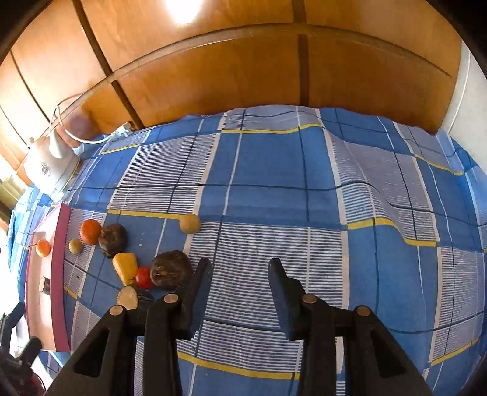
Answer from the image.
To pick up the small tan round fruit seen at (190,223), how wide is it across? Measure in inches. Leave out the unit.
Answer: 1.0
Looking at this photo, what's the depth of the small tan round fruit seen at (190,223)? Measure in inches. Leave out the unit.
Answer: 7.9
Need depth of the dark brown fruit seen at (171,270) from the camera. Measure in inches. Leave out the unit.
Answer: 6.6
